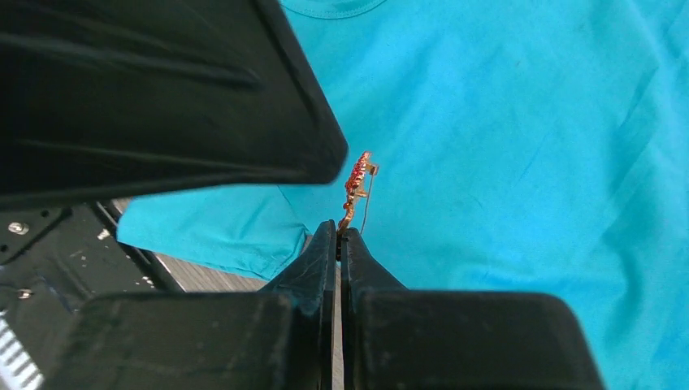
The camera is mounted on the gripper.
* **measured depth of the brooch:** 14 centimetres
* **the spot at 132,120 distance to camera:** 7 centimetres
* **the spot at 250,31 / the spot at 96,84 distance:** 3 centimetres
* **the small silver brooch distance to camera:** not found
